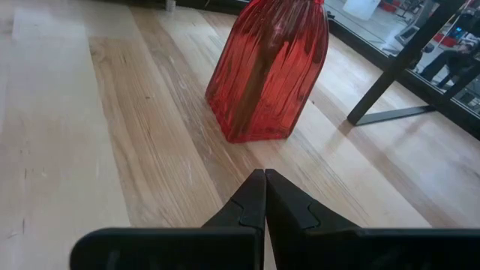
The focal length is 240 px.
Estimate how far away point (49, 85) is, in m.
0.14
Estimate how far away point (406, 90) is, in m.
0.36
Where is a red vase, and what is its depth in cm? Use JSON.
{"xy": [272, 58], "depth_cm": 13.3}
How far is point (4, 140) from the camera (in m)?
0.11
